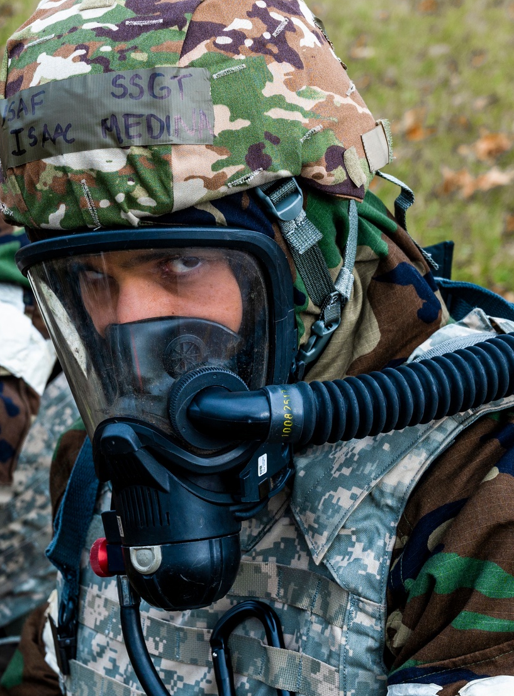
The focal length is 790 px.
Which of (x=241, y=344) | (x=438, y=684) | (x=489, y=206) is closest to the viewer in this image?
(x=438, y=684)

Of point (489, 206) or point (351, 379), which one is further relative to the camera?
point (489, 206)

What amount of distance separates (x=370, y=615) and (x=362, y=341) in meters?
0.58

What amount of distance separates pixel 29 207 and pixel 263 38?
0.59 meters

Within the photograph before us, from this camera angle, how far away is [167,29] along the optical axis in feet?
5.04

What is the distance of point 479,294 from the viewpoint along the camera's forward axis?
2.01 meters

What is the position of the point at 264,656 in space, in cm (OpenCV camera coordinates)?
(2, 63, 165)

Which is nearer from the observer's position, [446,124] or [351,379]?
[351,379]

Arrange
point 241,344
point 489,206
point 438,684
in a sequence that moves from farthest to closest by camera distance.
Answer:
point 489,206, point 241,344, point 438,684

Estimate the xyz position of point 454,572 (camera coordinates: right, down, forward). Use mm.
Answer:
(342, 389, 1378)

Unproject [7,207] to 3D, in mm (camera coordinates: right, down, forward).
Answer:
(-532, -301, 1702)

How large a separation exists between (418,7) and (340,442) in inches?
195

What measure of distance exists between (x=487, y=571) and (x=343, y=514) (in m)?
0.31

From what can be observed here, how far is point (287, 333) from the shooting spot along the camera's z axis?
1.64 meters

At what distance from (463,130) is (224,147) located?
11.8ft

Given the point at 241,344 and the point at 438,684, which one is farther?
the point at 241,344

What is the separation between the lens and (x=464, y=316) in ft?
6.82

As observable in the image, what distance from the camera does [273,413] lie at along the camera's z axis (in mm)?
1438

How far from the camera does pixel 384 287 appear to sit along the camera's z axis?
5.82 ft

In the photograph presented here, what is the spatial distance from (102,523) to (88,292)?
0.57 metres

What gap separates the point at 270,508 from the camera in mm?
1764

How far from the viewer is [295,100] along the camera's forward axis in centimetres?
161

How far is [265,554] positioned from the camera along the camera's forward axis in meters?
1.72
